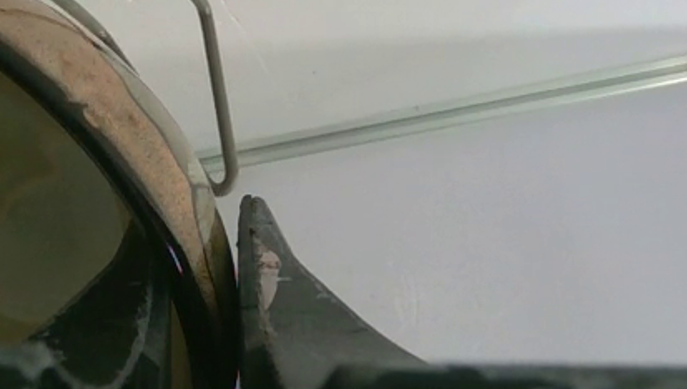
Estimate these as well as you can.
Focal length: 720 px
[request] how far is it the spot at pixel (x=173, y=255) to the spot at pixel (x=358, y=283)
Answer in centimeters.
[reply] 83.3 cm
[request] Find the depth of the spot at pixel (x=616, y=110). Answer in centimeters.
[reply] 93.1 cm
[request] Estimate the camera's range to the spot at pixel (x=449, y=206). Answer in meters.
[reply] 0.927 m
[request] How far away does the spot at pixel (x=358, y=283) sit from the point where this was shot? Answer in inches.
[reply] 36.4 in
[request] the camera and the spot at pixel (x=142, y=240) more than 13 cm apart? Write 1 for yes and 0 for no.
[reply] 0
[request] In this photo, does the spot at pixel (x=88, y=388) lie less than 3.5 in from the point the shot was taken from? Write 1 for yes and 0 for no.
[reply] 1
